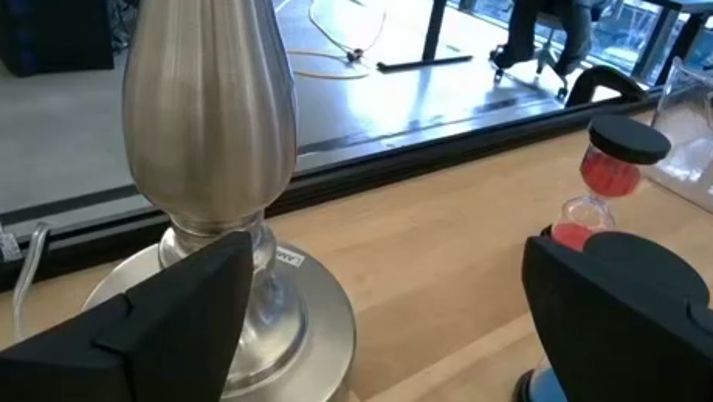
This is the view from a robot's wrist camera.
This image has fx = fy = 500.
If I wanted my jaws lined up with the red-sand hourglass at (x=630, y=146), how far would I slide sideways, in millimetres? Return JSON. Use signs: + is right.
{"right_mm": 157}
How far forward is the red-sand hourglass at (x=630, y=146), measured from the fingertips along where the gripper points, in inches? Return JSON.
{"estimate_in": 7}
